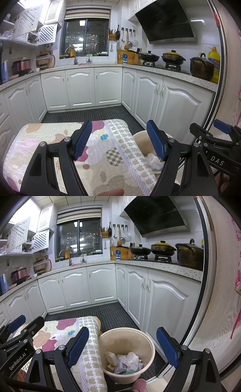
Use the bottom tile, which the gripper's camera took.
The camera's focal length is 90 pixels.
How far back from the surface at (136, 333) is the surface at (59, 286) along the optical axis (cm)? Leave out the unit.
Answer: 79
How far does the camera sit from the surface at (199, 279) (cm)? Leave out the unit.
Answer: 27
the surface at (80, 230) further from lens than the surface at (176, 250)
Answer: yes
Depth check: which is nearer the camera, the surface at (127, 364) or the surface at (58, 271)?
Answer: surface at (127, 364)
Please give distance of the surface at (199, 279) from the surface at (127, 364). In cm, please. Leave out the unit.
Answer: 54
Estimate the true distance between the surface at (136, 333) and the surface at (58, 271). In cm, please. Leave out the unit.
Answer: 141
